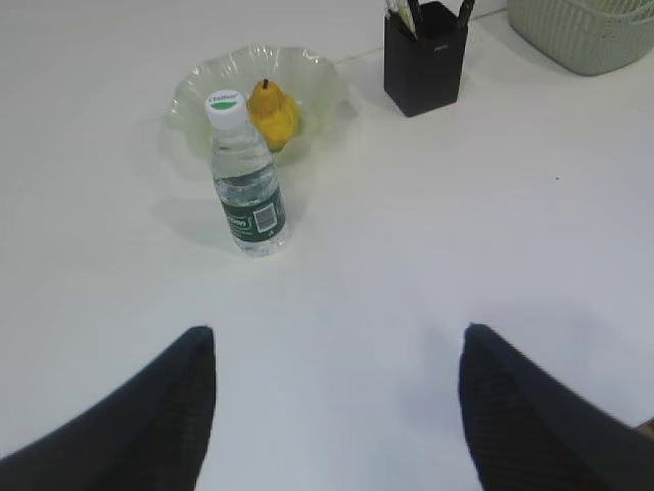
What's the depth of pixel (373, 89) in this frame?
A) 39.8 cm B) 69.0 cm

B

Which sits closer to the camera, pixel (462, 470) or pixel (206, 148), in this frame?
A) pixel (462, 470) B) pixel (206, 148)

A

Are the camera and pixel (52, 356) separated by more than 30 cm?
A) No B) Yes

B

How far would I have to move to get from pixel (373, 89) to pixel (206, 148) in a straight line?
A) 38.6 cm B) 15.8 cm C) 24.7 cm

C

